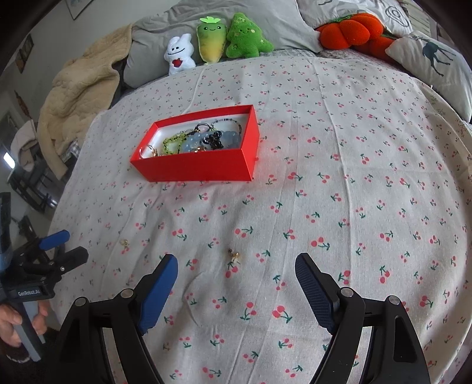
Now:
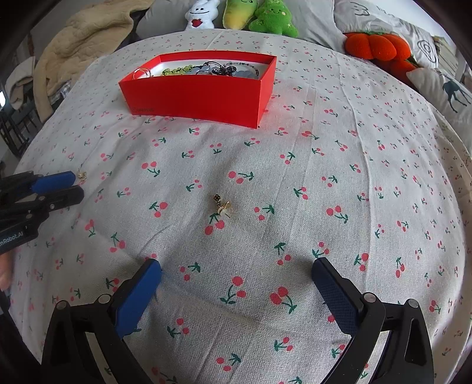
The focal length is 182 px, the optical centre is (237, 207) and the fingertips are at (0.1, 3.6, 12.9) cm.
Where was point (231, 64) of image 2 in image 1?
[217, 123]
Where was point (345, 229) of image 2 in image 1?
[328, 254]
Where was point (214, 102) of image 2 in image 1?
[212, 169]
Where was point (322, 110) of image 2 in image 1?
[306, 140]
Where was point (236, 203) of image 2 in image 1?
[243, 253]
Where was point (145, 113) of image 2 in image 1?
[160, 180]
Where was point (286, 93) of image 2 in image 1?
[271, 132]
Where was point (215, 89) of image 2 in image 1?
[210, 161]
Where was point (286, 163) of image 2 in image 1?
[276, 212]
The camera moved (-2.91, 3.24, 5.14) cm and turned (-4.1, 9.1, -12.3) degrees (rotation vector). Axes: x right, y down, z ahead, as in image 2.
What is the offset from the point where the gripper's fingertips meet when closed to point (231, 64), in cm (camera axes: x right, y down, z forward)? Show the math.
Match in image 1: (217, 123)
Lens distortion: too large to triangulate
Depth ≈ 17.6 cm
Right of the camera ≈ -0.7 cm
Down from the camera ≈ -17.9 cm
From the fingertips = (right, down, depth) − fingertips = (-0.7, -17.9, 17.6) − (0.1, 3.6, 12.9) = (-0.8, -21.5, 4.7) cm
Would closing now pinch that exact spot? no
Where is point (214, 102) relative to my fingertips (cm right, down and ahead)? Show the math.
Match in image 1: (212, 169)
Lens distortion: too large to triangulate
Depth ≈ 15.7 cm
Right of the camera ≈ -2.2 cm
Down from the camera ≈ -10.4 cm
From the fingertips = (right, down, depth) − fingertips = (-2.2, -10.4, 15.7) − (0.1, 3.6, 12.9) = (-2.3, -14.0, 2.8) cm
Would closing now pinch that exact spot? no
